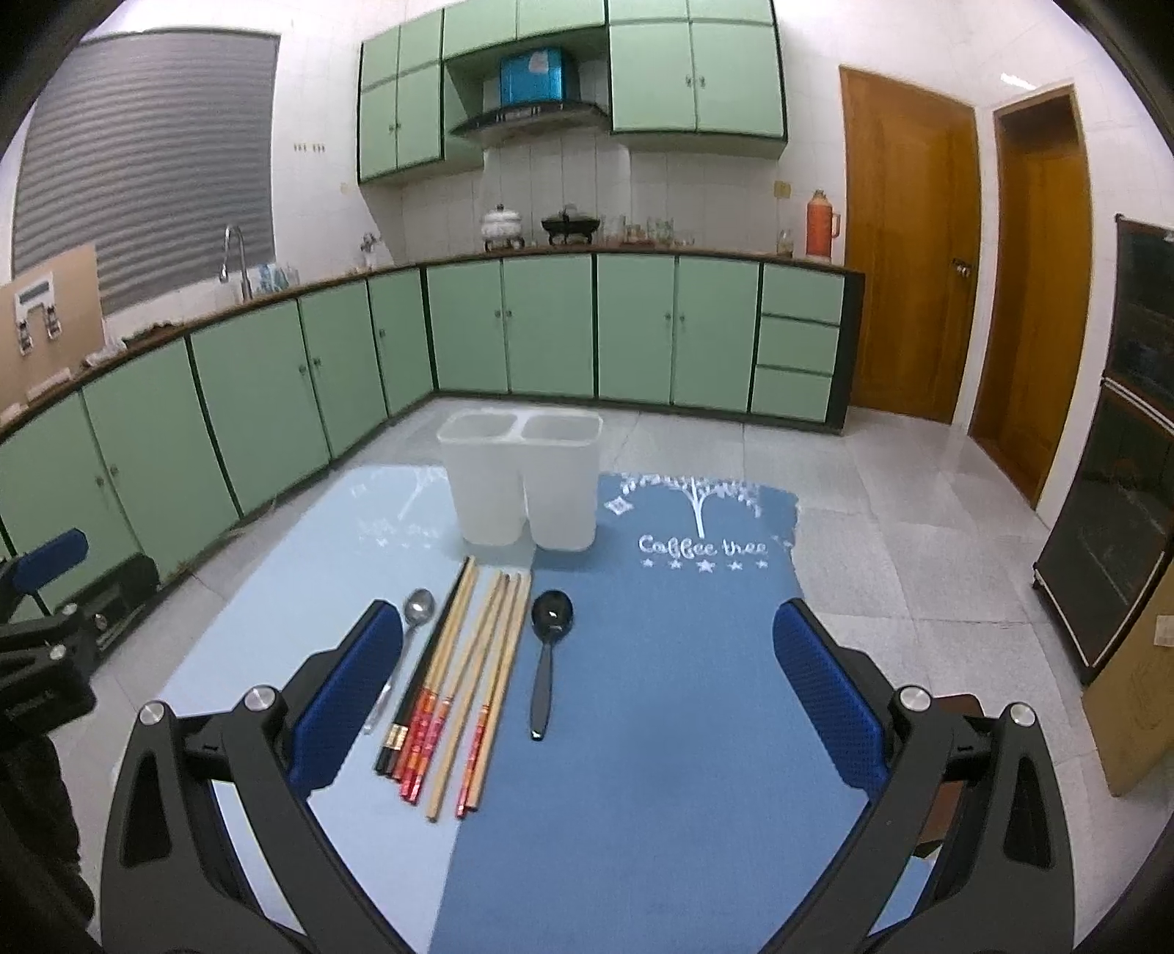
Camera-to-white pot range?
About 80.8 inches.
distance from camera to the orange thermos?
About 61.8 inches.
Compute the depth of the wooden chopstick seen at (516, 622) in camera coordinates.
About 14.0 inches.
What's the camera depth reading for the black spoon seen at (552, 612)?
About 14.0 inches.
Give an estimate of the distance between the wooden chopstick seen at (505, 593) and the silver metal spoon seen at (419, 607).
About 3.1 inches.
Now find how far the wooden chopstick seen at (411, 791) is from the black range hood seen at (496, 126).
About 98.8 inches.
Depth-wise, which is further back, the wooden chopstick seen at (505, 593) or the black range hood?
The black range hood.
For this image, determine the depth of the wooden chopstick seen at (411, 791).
About 8.6 inches.
